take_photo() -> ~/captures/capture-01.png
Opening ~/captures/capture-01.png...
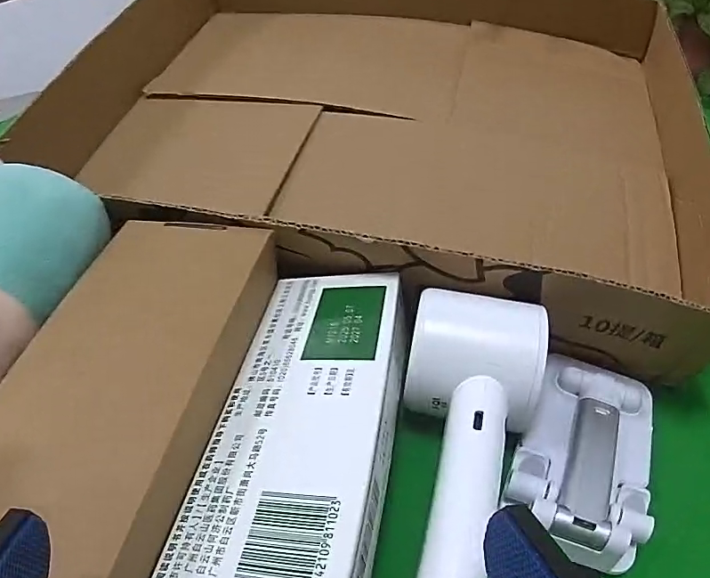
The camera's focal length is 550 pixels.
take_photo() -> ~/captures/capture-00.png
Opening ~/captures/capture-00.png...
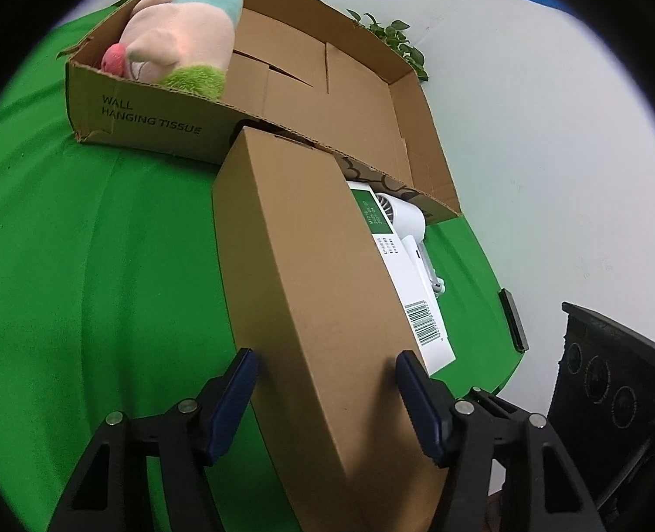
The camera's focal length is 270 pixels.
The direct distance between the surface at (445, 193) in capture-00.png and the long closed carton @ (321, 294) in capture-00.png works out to 31.6 centimeters.
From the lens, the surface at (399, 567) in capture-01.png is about 19.9 centimeters away.
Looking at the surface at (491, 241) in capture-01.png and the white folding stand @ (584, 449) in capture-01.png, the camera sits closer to the white folding stand @ (584, 449) in capture-01.png.
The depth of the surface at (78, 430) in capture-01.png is 16.7 centimeters.
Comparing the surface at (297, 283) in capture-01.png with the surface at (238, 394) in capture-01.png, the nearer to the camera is the surface at (238, 394) in capture-01.png.
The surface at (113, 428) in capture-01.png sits 16.8 centimeters from the camera.
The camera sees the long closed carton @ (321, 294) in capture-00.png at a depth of 11.8 centimeters.
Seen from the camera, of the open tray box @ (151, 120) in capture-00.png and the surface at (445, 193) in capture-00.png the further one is the surface at (445, 193) in capture-00.png.
